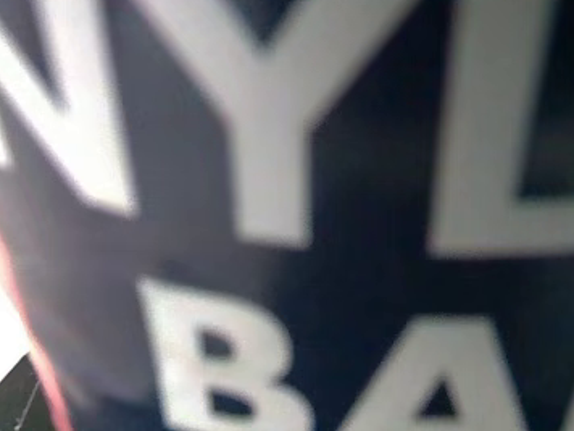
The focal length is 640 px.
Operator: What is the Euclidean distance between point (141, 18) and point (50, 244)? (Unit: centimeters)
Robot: 2.1 centimetres
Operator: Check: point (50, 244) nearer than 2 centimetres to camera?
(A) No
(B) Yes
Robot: A
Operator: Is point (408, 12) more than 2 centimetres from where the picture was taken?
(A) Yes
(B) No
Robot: A
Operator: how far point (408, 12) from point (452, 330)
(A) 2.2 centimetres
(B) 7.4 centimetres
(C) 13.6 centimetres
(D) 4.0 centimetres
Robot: A
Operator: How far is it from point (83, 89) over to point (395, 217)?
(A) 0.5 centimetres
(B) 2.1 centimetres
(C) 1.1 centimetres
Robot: B
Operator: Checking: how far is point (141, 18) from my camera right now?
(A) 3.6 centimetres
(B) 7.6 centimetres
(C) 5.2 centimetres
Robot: A
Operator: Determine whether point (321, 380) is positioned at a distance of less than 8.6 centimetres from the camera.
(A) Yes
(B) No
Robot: A
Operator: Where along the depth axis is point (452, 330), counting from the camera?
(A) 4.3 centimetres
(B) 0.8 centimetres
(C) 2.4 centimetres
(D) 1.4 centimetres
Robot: A
